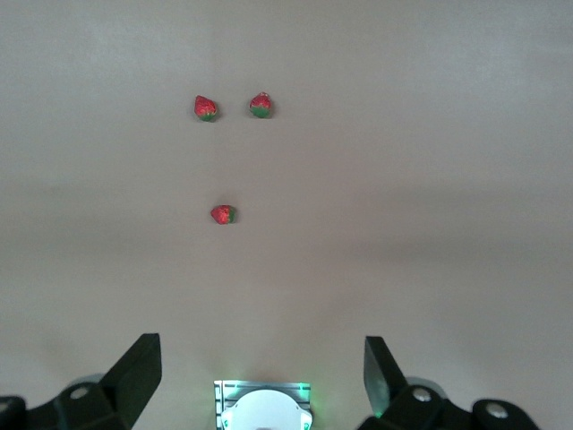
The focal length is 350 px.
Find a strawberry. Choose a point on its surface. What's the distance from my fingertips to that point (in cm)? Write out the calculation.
Where the fingertips would meet: pixel (265, 342), depth: about 16.4 cm
Strawberry: pixel (261, 105), depth: about 51.0 cm
Ahead = object depth - fingertip depth = 51.0 - 16.4 = 34.6 cm
Right of the fingertips: about -2.9 cm
Down from the fingertips: about -22.4 cm
Distance = sqrt(ahead^2 + right^2 + down^2) = sqrt(34.6^2 + (-2.9)^2 + (-22.4)^2) = 41.3 cm
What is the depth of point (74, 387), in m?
0.107
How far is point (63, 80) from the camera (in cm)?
52.4
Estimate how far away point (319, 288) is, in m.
0.634
